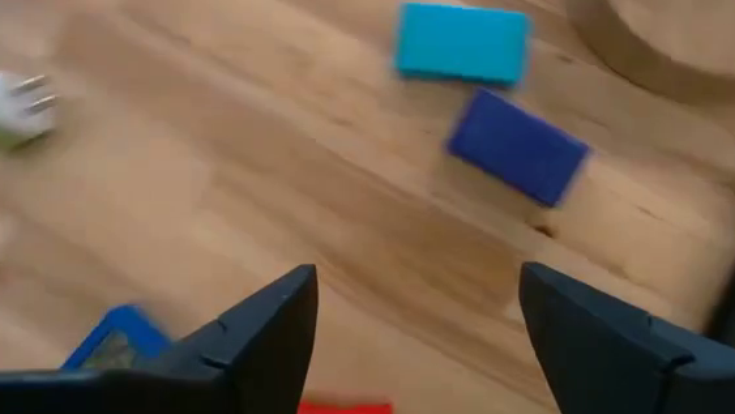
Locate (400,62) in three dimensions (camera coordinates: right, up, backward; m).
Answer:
(0.016, 0.071, -0.208)

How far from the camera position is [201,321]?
0.744 ft

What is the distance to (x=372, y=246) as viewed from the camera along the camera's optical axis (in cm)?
21.9

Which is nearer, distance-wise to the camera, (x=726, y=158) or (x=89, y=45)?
(x=726, y=158)

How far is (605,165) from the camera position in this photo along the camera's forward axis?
0.684 feet

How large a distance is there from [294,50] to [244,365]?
19.7 cm

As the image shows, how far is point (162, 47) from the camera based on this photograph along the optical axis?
236 mm

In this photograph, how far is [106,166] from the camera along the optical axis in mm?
236

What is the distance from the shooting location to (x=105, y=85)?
23.8 centimetres

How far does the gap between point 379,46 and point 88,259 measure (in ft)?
0.639

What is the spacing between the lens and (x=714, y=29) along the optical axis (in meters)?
0.174

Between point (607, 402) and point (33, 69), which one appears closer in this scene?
point (607, 402)

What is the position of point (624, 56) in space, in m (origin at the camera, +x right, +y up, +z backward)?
(0.124, 0.072, -0.196)

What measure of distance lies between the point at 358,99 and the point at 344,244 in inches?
3.01

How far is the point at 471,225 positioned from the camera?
214 millimetres

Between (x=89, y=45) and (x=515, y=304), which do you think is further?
(x=89, y=45)

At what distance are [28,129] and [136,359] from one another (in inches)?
5.17

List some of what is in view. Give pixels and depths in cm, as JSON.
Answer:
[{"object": "teal block", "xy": [464, 41], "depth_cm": 20.0}, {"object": "dark blue block", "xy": [517, 146], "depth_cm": 20.0}]
